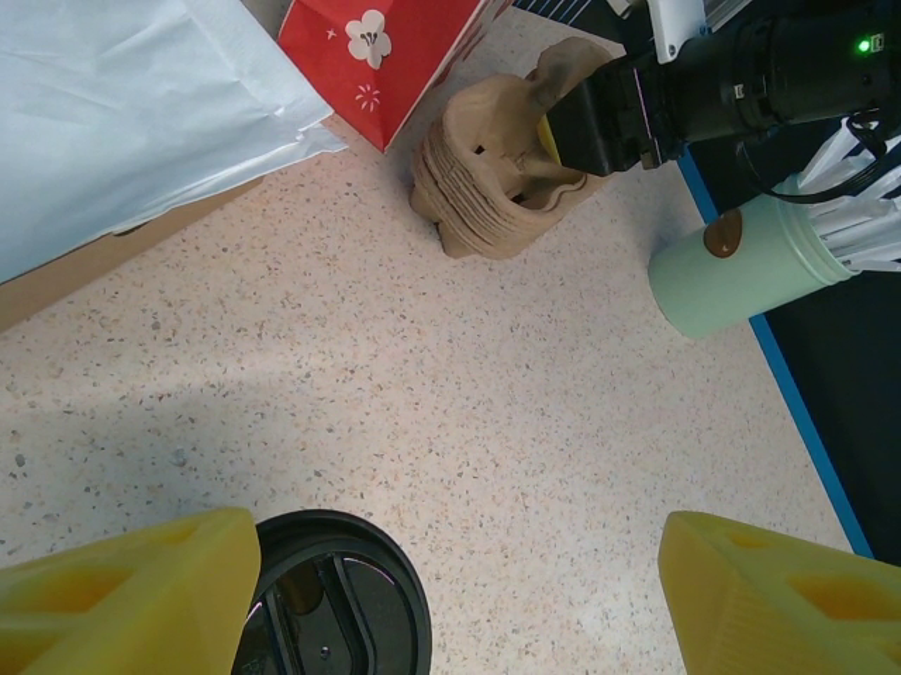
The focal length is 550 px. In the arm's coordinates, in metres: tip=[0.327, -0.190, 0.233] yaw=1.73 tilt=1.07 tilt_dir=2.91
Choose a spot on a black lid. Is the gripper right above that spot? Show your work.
Black lid: pixel (339, 608)
Going straight down, the gripper lands at: (280, 568)
Gap right in the image ≈ 0.024 m
Gap up in the image ≈ -0.010 m
Image right, in the arm's axes = (cos(yaw), sin(yaw)) = (cos(1.73), sin(1.73)) = (-0.159, 0.987)
Image up, in the arm's axes = (-sin(yaw), cos(yaw)) = (-0.987, -0.159)
Move = gap right · image right + gap up · image up = 0.024 · (-0.159, 0.987) + (-0.010) · (-0.987, -0.159) = (0.006, 0.025) m
Goal = tip + move = (0.327, -0.190) + (0.006, 0.025) = (0.333, -0.165) m
Distance to move = √(0.006² + 0.025²) = 0.026 m
Lined up (within 0.02 m)? 0.026 ≥ 0.02, so no
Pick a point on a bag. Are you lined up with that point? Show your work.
Bag: pixel (370, 55)
Going straight down, the gripper lands at: (280, 568)
Gap right in the image ≈ 0.034 m
Gap up in the image ≈ 0.341 m
Image right, in the arm's axes = (cos(yaw), sin(yaw)) = (cos(1.73), sin(1.73)) = (-0.159, 0.987)
Image up, in the arm's axes = (-sin(yaw), cos(yaw)) = (-0.987, -0.159)
Move = gap right · image right + gap up · image up = 0.034 · (-0.159, 0.987) + 0.341 · (-0.987, -0.159) = (-0.342, -0.021) m
Goal = tip + move = (0.327, -0.190) + (-0.342, -0.021) = (-0.015, -0.211) m
Distance to move = √((-0.342)² + (-0.021)²) = 0.343 m
Lined up (within 0.02 m)? 0.343 ≥ 0.02, so no
